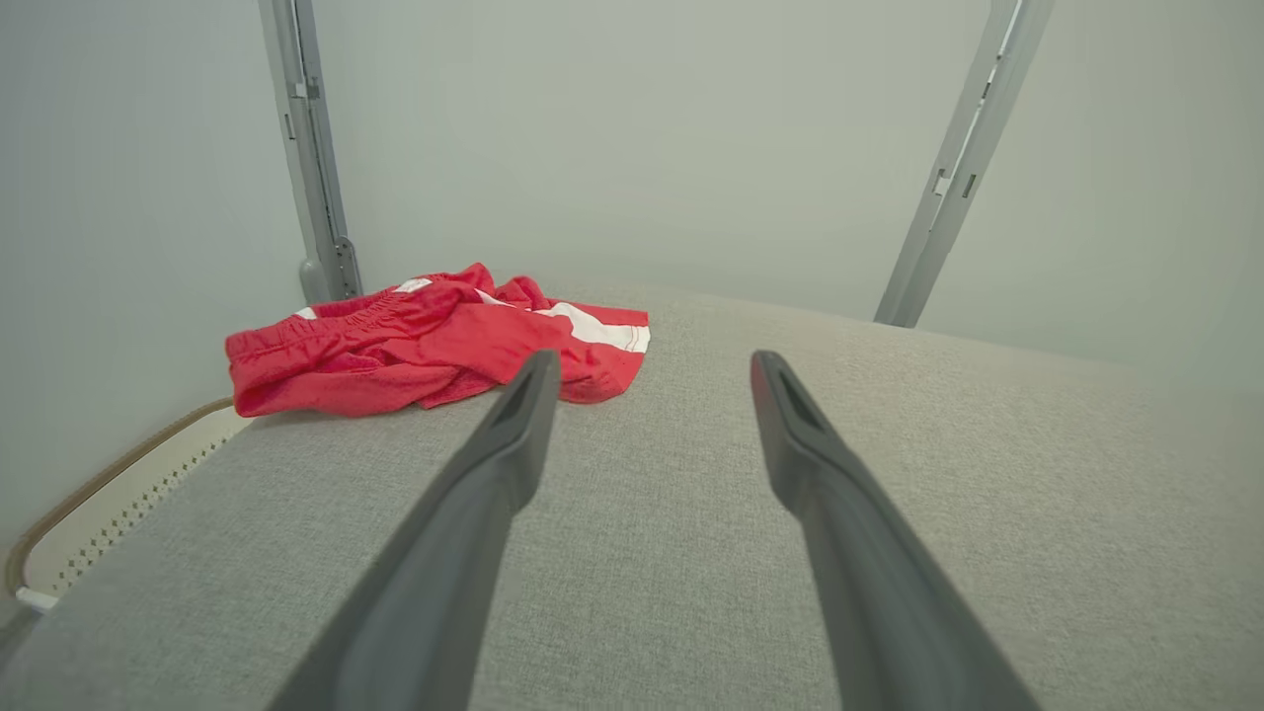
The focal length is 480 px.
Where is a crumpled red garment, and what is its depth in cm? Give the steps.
Position in the image: (424, 342)
Endpoints: (225, 350), (649, 328)
Size in pixels = √((649 − 225)² + (350 − 328)²) = 425 px
True size ≈ 30.5 cm
Distance from the camera = focal length × true size ÷ size in pixels = 480 × 30.5 ÷ 425 = 34.4 cm
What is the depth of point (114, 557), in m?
0.22
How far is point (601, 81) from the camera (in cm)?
70.2
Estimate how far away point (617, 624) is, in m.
0.22
